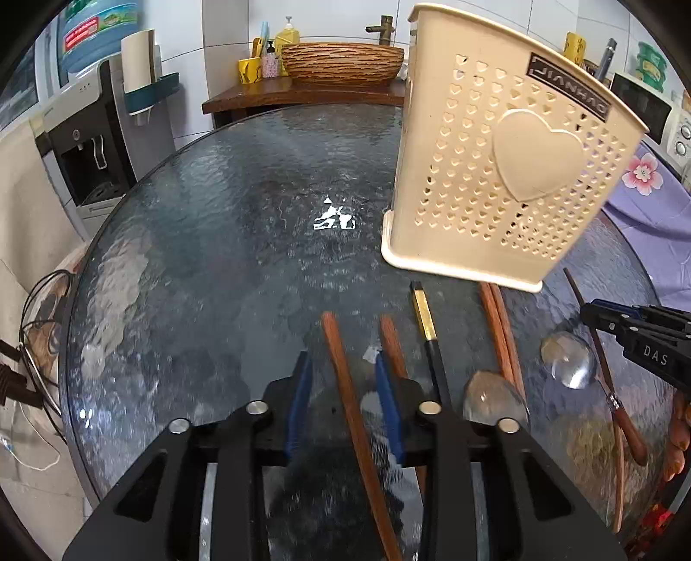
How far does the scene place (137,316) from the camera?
0.140 meters

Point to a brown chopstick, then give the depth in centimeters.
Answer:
(345, 388), 12.4 centimeters

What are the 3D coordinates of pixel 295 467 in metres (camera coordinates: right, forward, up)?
(-0.023, 0.100, -0.081)

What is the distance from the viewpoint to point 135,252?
0.577ft

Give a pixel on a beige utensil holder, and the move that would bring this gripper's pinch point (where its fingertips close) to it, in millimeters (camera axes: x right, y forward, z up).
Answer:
(510,172), offset (83, -27, 94)

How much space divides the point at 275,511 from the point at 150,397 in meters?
0.091

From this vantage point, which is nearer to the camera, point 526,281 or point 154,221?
point 526,281

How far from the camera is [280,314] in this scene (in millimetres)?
150

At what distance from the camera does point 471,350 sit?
0.462 ft

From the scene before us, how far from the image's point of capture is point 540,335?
148mm

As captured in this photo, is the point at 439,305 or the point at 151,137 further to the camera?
the point at 151,137

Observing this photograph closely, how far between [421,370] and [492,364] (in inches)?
1.82

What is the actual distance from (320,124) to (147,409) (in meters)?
0.418

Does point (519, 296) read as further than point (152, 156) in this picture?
No

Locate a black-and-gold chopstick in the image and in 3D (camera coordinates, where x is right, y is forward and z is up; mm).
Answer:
(426, 319), at (46, 145, -17)

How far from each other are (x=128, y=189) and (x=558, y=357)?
2.973ft

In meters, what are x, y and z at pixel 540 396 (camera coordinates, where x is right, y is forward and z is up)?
(0.120, 0.121, -0.066)

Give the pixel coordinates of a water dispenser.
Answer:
[87,143]

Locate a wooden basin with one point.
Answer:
(340,60)

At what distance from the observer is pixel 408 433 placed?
2.64 inches

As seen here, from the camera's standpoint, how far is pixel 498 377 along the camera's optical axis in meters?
0.126

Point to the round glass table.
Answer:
(215,258)

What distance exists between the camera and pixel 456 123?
0.304 ft
